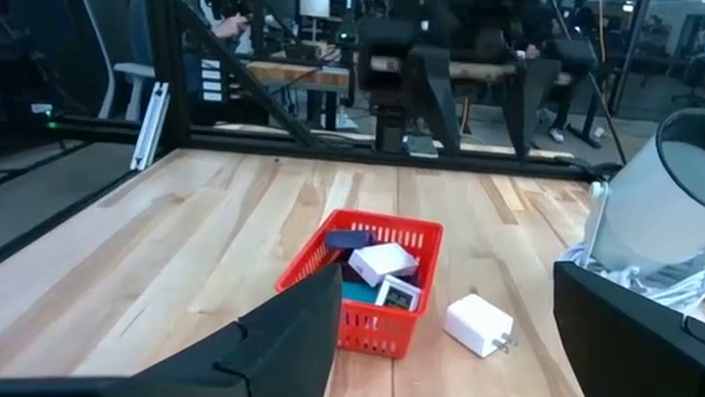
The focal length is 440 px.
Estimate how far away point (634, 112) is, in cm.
416.1
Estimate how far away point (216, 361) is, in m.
0.06
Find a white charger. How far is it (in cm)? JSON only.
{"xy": [477, 325], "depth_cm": 35.1}
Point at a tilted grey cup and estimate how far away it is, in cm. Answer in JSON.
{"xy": [678, 195], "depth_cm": 33.4}
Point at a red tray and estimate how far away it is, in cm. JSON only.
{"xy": [369, 286], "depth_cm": 38.8}
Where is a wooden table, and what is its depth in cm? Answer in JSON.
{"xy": [166, 243], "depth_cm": 45.7}
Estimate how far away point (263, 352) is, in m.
0.07
